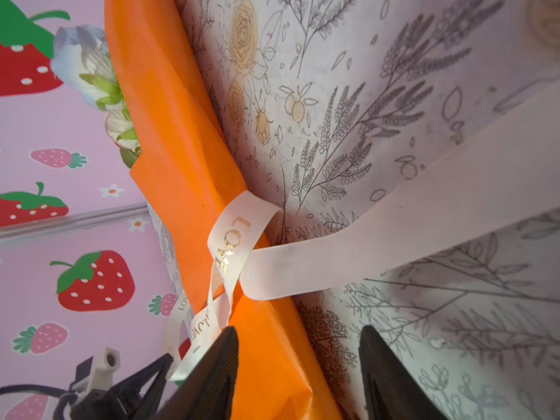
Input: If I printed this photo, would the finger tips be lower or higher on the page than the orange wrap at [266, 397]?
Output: In the photo, the finger tips appear higher than the orange wrap at [266, 397].
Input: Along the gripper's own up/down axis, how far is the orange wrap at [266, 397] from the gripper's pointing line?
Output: Just 8 centimetres down.
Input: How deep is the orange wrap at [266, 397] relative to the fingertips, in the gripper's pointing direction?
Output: 2 centimetres ahead.
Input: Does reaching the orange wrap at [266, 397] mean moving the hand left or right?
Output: Left, judging by the image.
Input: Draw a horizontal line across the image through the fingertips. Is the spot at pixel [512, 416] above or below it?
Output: In the image, the spot at pixel [512, 416] is below the fingertips.
